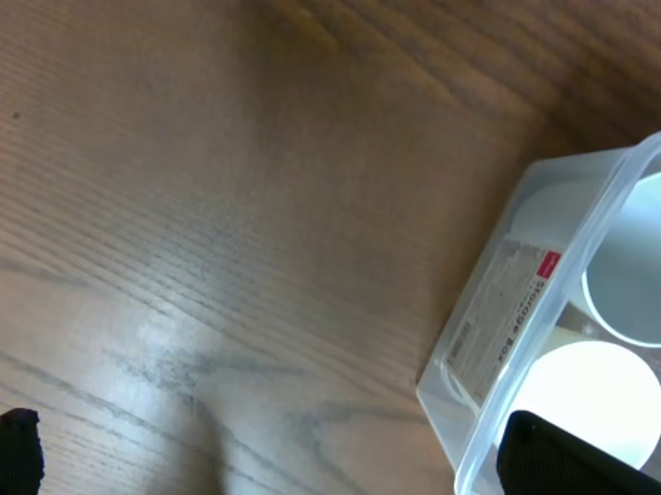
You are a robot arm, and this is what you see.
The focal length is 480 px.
How far do the fingertips need to slide left or right to match up with the container at (x=574, y=189)? Measure in centimetres.
Answer: 14.3 cm right
How far does the hand need to go straight ahead to be even with the container at (x=574, y=189)? Measure in centimetres.
Answer: 14.1 cm
